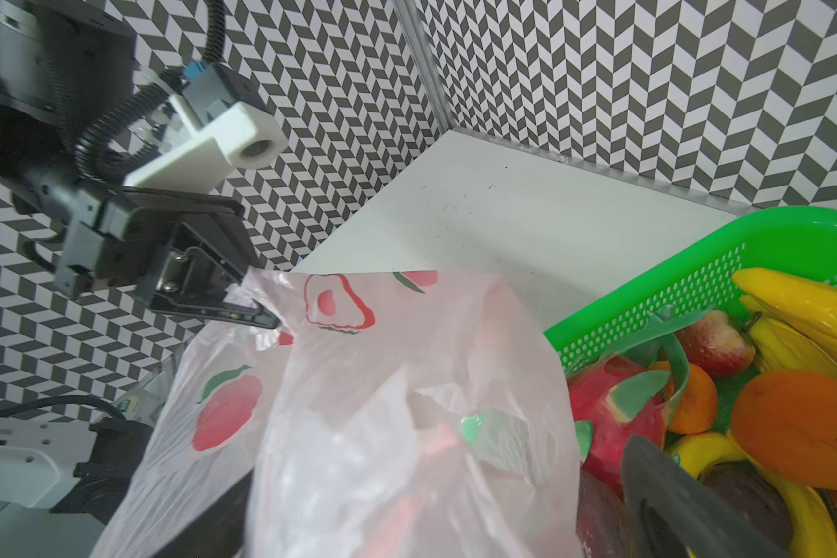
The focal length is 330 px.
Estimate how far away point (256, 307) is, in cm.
22.2
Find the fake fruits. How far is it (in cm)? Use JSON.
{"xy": [807, 427], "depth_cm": 21.2}
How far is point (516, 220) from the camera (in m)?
0.546
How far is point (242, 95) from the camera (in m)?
0.198
